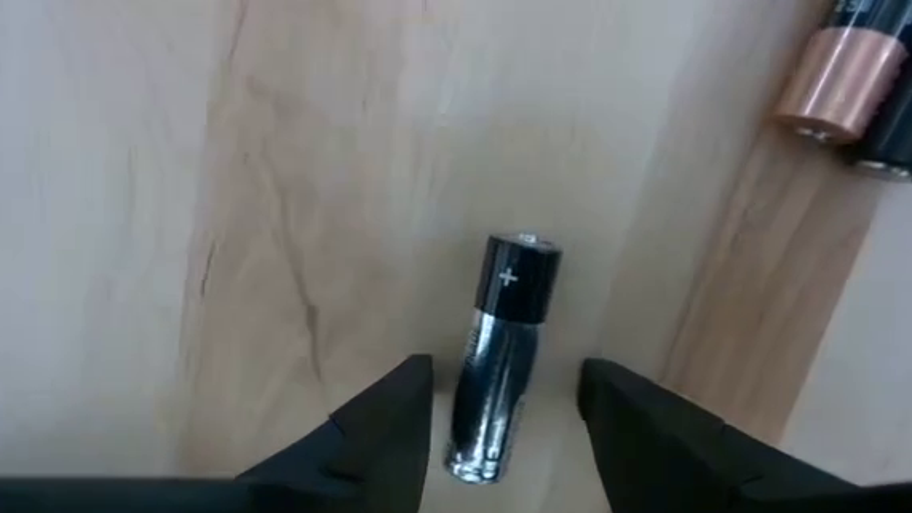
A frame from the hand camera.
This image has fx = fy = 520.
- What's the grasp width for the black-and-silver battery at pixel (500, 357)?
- 1.3 centimeters
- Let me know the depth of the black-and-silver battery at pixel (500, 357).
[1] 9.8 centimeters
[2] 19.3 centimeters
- 1
